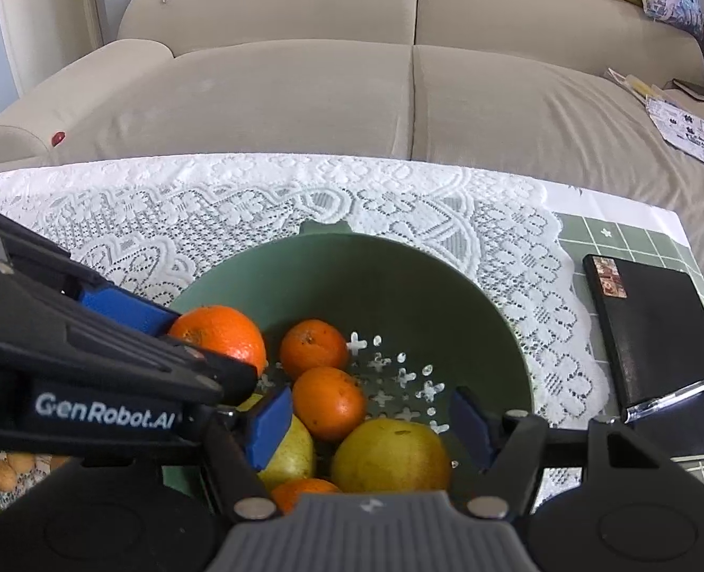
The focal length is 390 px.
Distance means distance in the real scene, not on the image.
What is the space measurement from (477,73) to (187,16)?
0.903 m

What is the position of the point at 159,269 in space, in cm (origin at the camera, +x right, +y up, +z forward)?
(-18.4, 1.7, 34.8)

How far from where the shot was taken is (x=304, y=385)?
8.56 inches

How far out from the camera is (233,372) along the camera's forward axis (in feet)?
0.450

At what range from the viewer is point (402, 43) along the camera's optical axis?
0.944m

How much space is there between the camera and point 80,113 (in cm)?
71.6

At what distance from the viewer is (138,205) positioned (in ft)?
1.381

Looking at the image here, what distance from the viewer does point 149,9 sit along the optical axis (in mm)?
941

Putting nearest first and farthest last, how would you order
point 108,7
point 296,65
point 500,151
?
point 500,151, point 296,65, point 108,7

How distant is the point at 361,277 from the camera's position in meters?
0.256

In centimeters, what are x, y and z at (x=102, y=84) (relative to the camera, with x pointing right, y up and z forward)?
(-65.6, 52.8, 78.8)

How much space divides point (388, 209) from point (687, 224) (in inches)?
20.09

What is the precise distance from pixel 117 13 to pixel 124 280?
1.520 metres

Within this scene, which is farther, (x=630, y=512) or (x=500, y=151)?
(x=500, y=151)

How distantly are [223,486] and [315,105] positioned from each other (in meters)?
0.630

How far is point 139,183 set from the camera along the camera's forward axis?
457mm

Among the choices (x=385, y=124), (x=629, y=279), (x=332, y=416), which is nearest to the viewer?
(x=332, y=416)

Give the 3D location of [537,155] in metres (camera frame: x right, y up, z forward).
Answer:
(0.262, 0.189, 0.503)

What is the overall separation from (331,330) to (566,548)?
21.4 cm

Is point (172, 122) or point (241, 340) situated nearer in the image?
point (241, 340)

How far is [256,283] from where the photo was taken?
0.807 ft

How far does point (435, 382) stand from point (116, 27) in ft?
5.753
